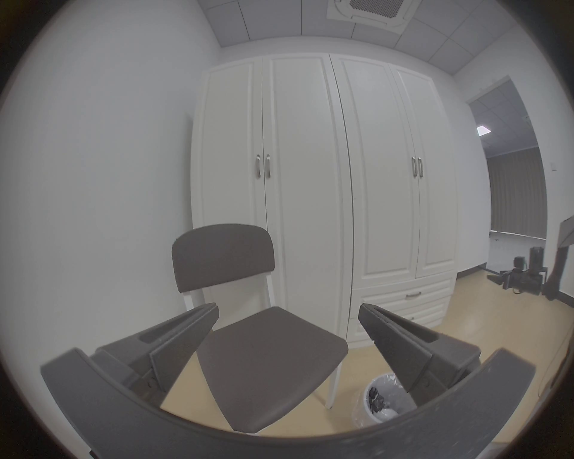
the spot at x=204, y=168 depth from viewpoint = 69 cm
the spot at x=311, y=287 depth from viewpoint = 73 cm
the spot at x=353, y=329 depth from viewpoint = 74 cm
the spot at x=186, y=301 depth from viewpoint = 42 cm
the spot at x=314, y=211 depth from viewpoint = 69 cm
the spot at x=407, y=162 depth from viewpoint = 64 cm
